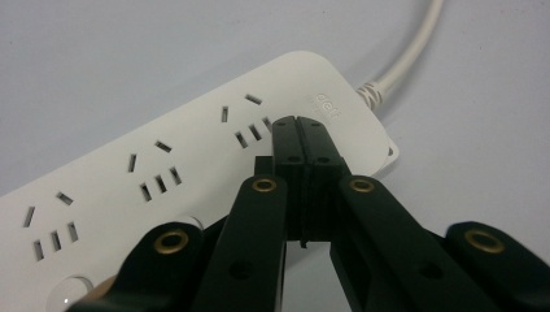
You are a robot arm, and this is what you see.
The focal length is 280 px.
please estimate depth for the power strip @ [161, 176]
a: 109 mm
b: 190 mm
a
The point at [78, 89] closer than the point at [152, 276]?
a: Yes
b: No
b
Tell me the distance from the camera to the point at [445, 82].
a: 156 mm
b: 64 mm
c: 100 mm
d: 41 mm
a
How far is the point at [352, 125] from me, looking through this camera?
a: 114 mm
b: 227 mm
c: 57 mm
a
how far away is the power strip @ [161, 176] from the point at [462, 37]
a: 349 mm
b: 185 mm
b
